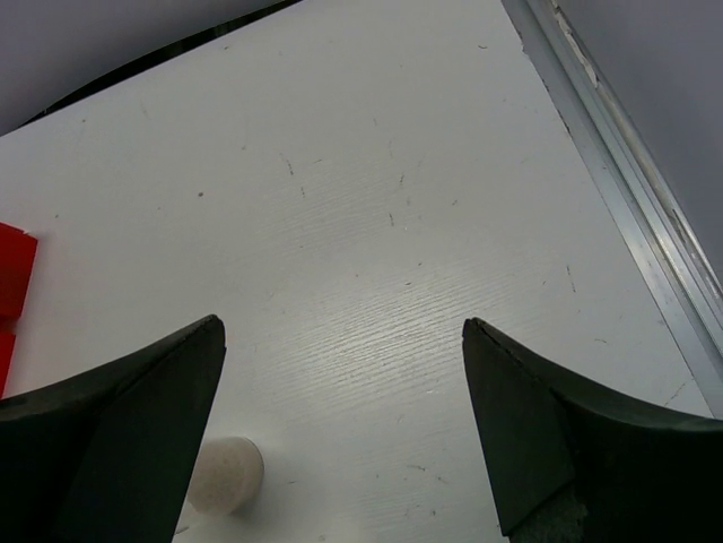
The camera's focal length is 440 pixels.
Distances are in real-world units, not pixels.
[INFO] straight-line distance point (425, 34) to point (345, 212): 226 mm.
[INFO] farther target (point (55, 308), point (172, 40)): Point (172, 40).
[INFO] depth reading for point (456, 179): 435 mm.
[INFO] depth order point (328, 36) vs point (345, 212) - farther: Point (328, 36).
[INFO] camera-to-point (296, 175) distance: 482 mm.
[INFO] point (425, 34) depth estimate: 492 mm.
